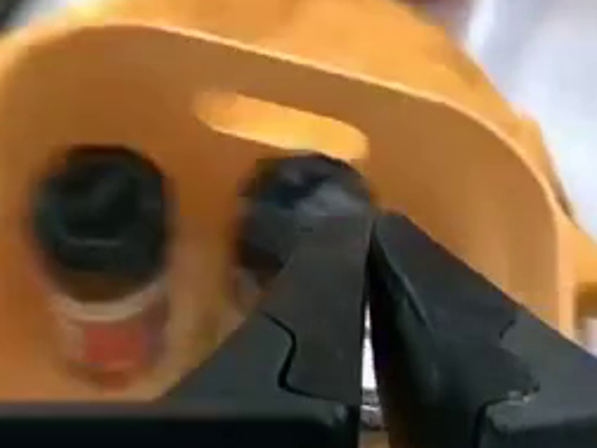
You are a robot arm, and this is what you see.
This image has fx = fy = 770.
### Would the black-lidded spice jar @ (100, 219) go between two walls 80 mm apart?
yes

### Could you estimate how far the black-lidded spice jar @ (100, 219) is from the camera?
about 225 mm

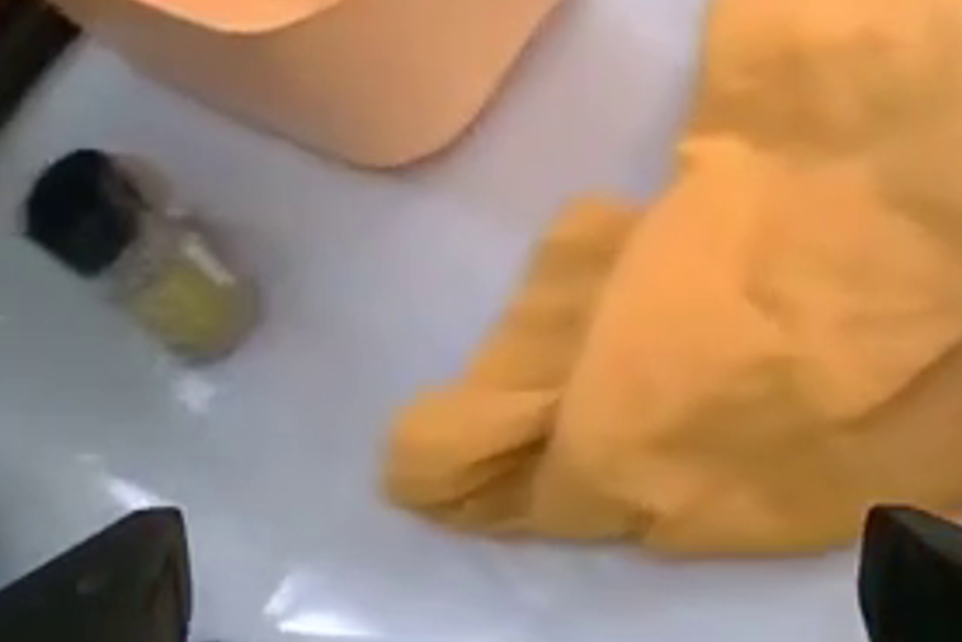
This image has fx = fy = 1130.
### Would the dark lid @ (81, 206) go between two walls 20 mm apart?
no

### Could you estimate how far the dark lid @ (81, 206) is from the camera?
about 418 mm

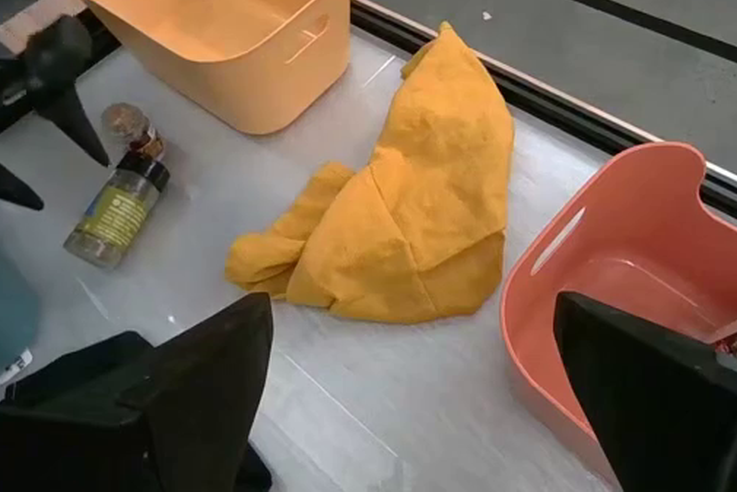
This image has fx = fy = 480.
### Could you estimate how far the dark-lidded jar @ (99, 238) is from the camera?
about 406 mm

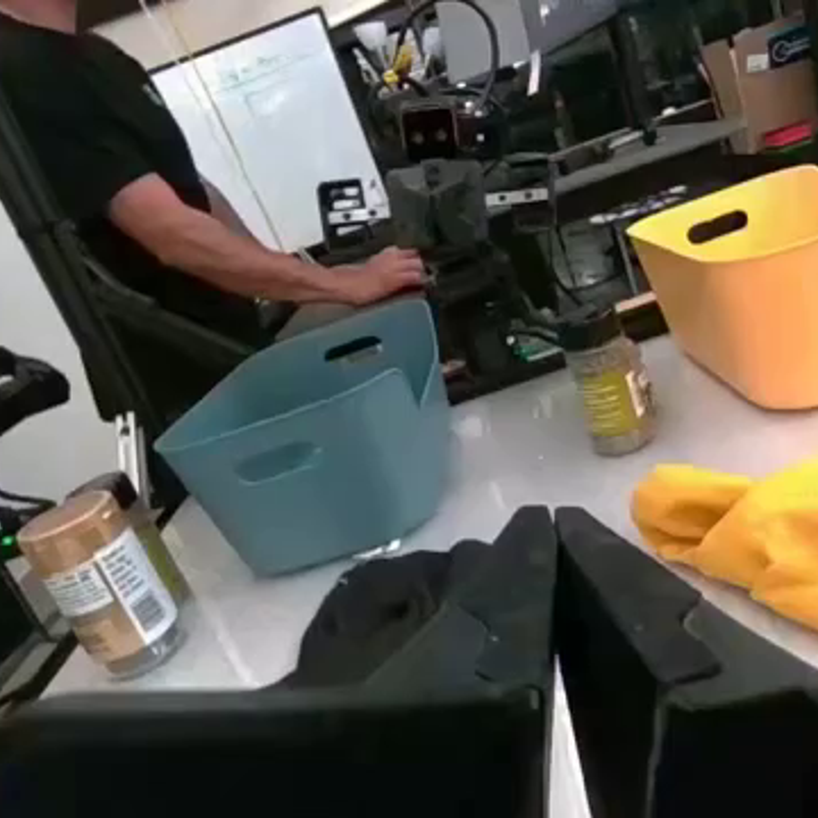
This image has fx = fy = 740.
### Could you estimate how far the small cylindrical tan-lidded spice jar @ (82, 548) is from the camera?
about 456 mm

